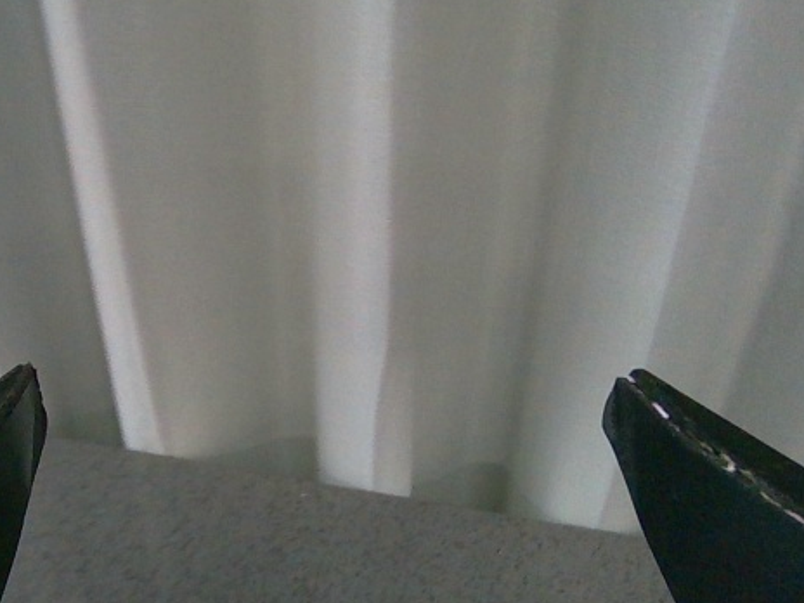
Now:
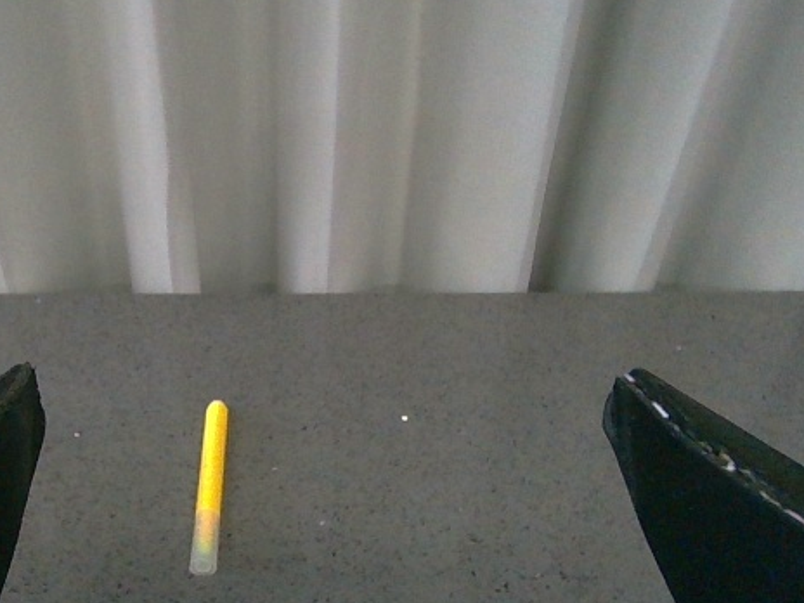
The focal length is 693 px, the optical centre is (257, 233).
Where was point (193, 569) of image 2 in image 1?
out of view
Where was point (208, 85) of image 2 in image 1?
[453, 237]
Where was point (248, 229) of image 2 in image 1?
[484, 420]
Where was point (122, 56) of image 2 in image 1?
[335, 194]
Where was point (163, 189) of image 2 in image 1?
[374, 370]
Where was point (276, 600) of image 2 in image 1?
out of view
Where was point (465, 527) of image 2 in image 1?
out of view
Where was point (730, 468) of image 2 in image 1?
on the gripper
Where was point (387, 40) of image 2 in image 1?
[755, 198]
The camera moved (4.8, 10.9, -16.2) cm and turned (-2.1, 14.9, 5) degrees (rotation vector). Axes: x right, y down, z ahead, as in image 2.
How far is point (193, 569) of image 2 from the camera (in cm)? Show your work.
Match in image 1: out of view, so can't triangulate
Depth by eye ≈ 39.7 cm
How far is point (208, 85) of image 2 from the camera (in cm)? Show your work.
Match in image 1: (453, 237)
Lens distortion: small
With the camera's turn undone = (453, 237) rotated by (2.1, -14.9, -5) degrees = (267, 203)
Disparity in y = 203 − 85 = 118 px
Pixels from centre = 203 − 233 = -30 px
Depth = (focal length × move down − pixels from centre × move ahead) ÷ disparity = (693 × 10.9 − (-30) × (-16.2)) ÷ 118 = (7553.7 − 486) ÷ 118 = 7067.7 ÷ 118 = 59.9 cm
